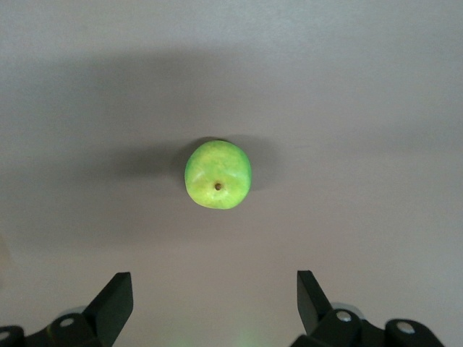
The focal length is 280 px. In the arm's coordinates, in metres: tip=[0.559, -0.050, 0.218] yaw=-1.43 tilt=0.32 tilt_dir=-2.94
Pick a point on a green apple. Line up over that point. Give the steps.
Green apple: pixel (218, 170)
Going straight down, the gripper lands at: (218, 166)
Gap right in the image ≈ -0.001 m
Gap up in the image ≈ -0.004 m
Image right, in the arm's axes = (cos(yaw), sin(yaw)) = (cos(-1.43), sin(-1.43)) = (0.140, -0.990)
Image up, in the arm's axes = (-sin(yaw), cos(yaw)) = (0.990, 0.140)
Move = gap right × image right + gap up × image up = -0.001 × (0.140, -0.990) + (-0.004) × (0.990, 0.140) = (-0.004, 0.000) m
New position = tip + move = (0.559, -0.050) + (-0.004, 0.000) = (0.555, -0.050) m
Length of the move = √((-0.004)² + 0.000²) = 0.004 m
Already lined up (within 0.02 m)? 0.004 < 0.02, so yes
